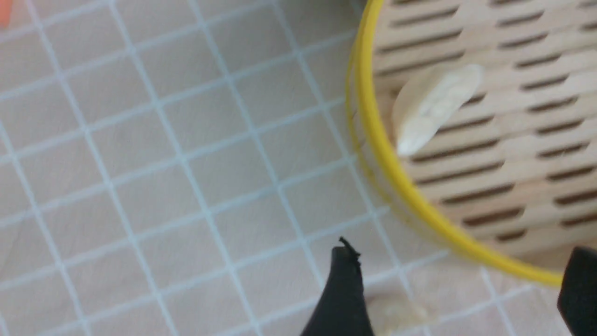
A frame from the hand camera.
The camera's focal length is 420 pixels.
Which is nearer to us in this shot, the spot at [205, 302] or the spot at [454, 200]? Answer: spot at [454, 200]
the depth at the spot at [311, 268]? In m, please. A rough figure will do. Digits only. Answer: 0.25
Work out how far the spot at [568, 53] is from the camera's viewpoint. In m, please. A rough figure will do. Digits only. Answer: 0.22
